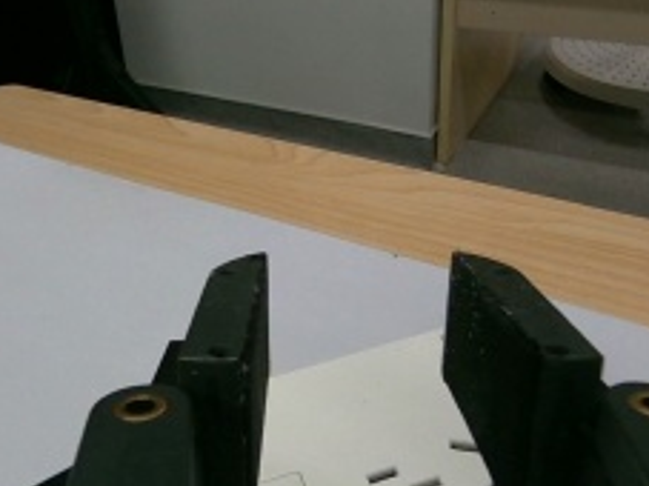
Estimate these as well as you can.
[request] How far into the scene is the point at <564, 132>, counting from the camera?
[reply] The point at <564, 132> sits about 5.2 feet away.
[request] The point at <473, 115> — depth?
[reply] Maybe 5.3 feet.
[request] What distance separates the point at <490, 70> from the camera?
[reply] The depth is 5.4 feet.
